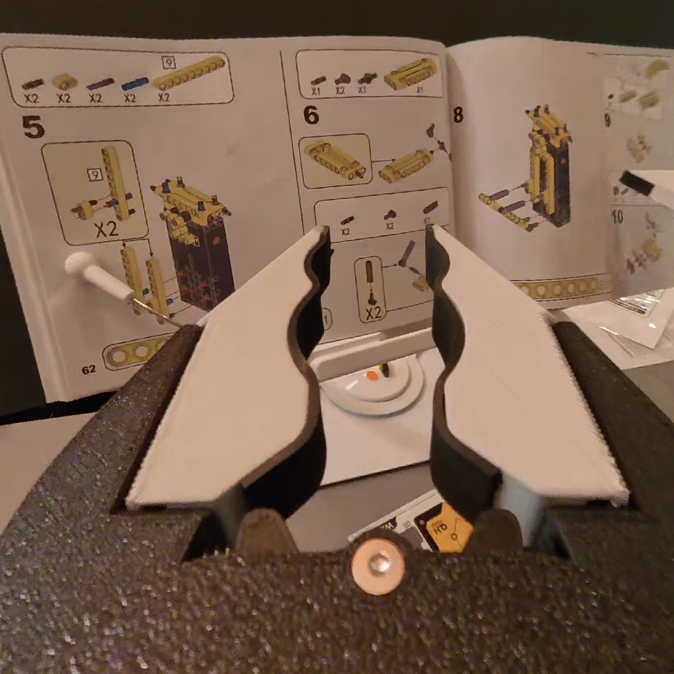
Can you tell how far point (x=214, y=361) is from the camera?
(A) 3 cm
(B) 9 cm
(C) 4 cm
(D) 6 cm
(B)
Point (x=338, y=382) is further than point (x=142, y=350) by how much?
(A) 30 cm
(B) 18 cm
(B)
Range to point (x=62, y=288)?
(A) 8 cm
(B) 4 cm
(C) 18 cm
(C)
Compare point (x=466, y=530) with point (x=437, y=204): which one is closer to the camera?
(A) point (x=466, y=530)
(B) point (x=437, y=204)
(B)
